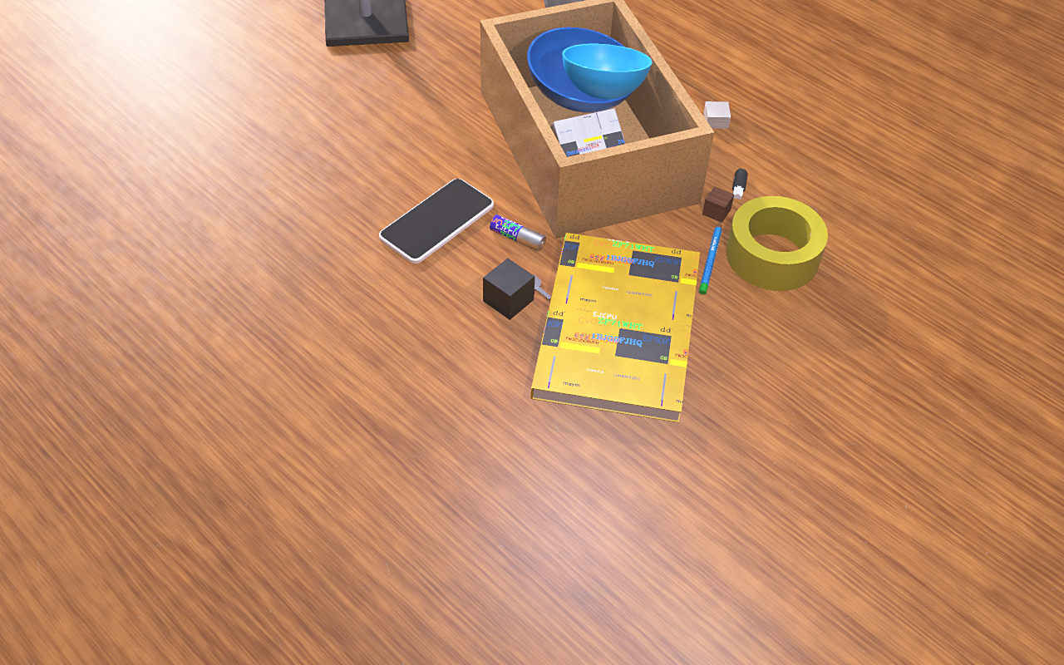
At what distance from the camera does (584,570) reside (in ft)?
3.73

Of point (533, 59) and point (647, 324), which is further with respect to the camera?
point (533, 59)

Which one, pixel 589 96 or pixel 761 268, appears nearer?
pixel 761 268

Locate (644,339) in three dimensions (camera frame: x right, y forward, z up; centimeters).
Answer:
(12.9, 130.1, -0.8)

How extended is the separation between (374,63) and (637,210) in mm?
472

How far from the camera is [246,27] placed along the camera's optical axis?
5.526 feet

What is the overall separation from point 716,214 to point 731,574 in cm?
50.0

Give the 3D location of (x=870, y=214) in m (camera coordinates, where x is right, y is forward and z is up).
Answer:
(0.436, 1.469, 0.152)

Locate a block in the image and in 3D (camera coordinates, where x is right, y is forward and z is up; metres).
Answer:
[717,204], at (0.234, 1.434, 0.162)

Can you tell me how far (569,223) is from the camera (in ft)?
4.64

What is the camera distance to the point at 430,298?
53.50 inches

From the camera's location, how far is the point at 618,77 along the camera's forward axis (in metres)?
1.40

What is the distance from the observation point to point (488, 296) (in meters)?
1.34

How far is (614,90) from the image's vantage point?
4.654ft

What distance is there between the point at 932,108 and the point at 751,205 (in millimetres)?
390

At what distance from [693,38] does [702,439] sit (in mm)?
718

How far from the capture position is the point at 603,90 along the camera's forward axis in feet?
4.65

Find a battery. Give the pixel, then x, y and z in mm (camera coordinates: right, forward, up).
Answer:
(518, 233), at (-17, 1406, 123)

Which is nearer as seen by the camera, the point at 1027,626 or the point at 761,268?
the point at 1027,626
